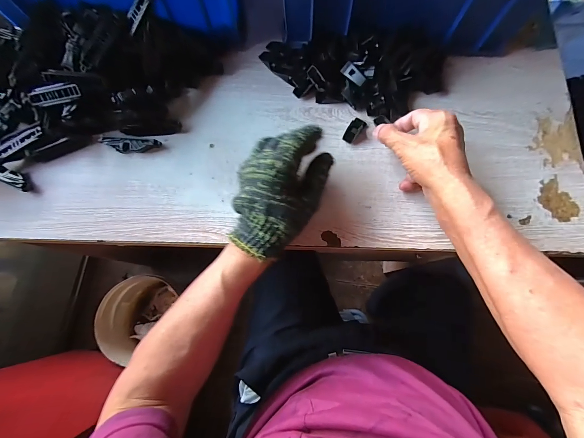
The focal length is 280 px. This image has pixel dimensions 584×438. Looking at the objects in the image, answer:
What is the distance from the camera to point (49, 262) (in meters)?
1.071

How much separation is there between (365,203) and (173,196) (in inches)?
10.23

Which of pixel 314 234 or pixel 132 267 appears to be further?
pixel 132 267

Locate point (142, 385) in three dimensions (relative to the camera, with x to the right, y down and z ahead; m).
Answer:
(-0.150, 0.167, 0.282)

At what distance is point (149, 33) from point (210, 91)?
9.5 cm

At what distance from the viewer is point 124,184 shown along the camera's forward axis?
391 mm

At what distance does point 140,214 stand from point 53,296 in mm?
1111

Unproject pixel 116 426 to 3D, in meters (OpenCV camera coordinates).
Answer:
(-0.159, 0.189, 0.256)

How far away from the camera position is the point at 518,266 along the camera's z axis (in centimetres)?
24.8

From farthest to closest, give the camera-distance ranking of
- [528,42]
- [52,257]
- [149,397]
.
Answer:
1. [52,257]
2. [528,42]
3. [149,397]

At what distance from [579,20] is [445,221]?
574 millimetres

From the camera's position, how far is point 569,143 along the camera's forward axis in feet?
1.276

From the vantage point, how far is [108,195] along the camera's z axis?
38.3 centimetres

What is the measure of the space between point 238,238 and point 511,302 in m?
0.273

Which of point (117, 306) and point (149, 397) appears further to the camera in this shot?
point (117, 306)

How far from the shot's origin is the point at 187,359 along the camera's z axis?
30.1cm

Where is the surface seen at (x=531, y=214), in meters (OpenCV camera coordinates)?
(0.313, -0.006, 0.365)

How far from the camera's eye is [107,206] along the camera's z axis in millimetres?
382

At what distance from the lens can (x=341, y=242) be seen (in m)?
0.364

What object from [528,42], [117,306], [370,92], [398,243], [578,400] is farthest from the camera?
[117,306]

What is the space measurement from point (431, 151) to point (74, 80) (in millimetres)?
432

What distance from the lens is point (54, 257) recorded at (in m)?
1.083

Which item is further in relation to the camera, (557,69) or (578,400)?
(557,69)
